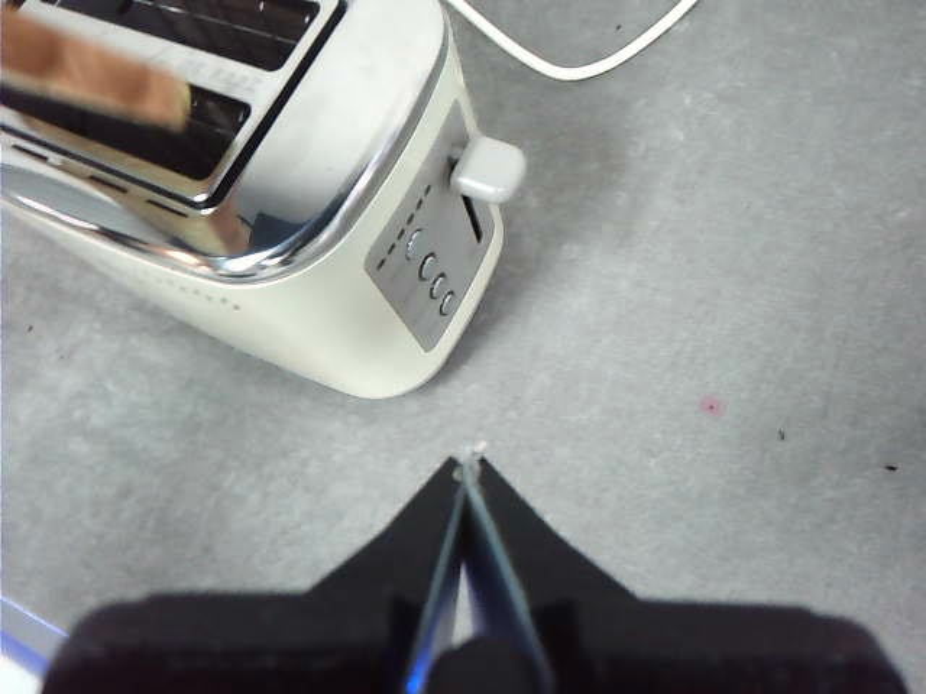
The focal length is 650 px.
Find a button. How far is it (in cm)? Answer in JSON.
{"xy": [488, 171], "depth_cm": 27.9}
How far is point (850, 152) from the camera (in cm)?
39.9
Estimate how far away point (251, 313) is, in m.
0.269
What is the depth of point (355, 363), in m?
0.324
